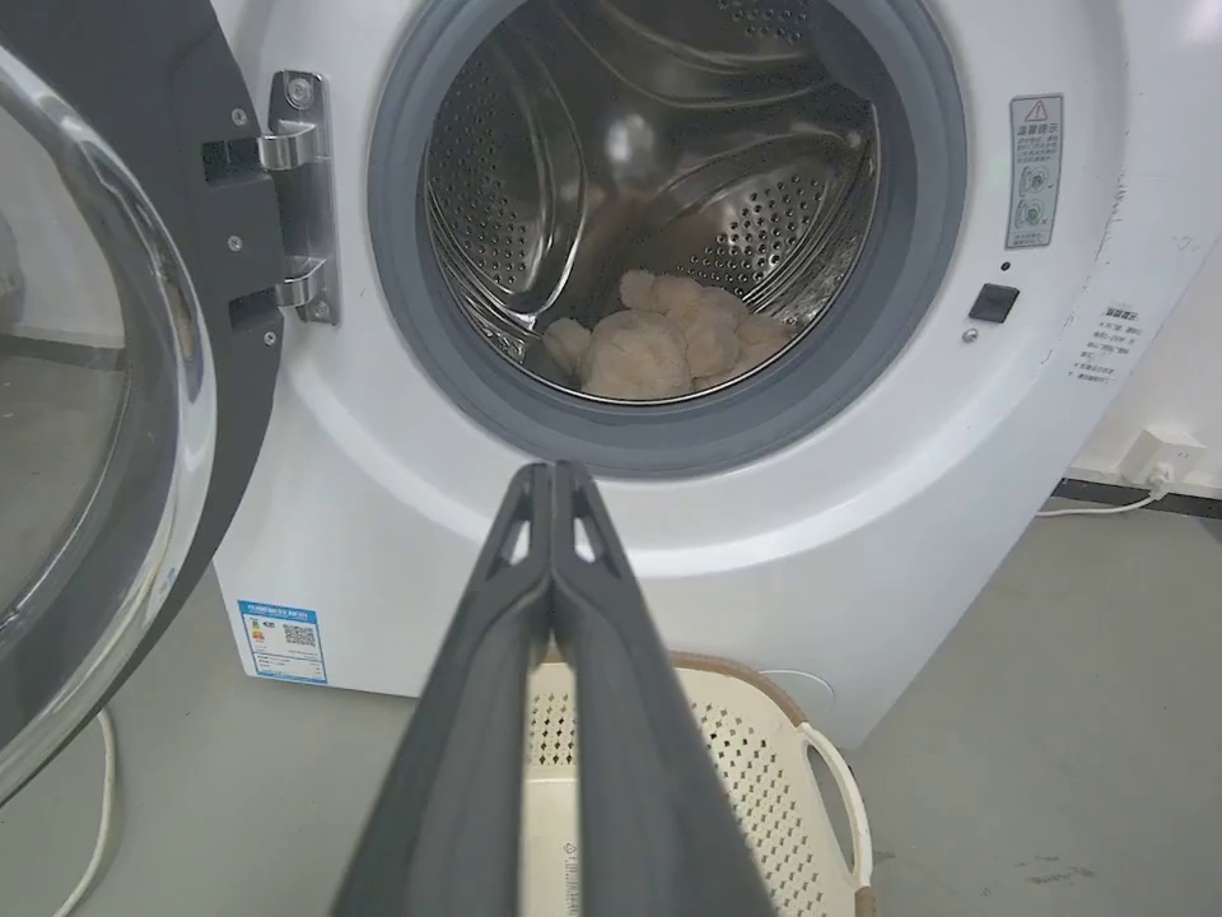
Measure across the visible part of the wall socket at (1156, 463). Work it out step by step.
Actual size ≈ 10.7 cm
Opposite edges: (1141, 485), (1180, 431)
Apparent size = √((1180 − 1141)² + (485 − 431)²) = 67 px
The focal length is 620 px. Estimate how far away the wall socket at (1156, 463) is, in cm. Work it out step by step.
Distance from the camera = focal length × actual size / apparent size = 620 × 10.7 / 67 = 99.0 cm
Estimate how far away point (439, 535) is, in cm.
47.4
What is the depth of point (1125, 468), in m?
1.032
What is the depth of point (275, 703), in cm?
60.3
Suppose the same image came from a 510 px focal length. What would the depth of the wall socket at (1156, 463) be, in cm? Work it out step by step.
Distance from the camera = focal length × actual size / apparent size = 510 × 10.7 / 67 = 81.4 cm
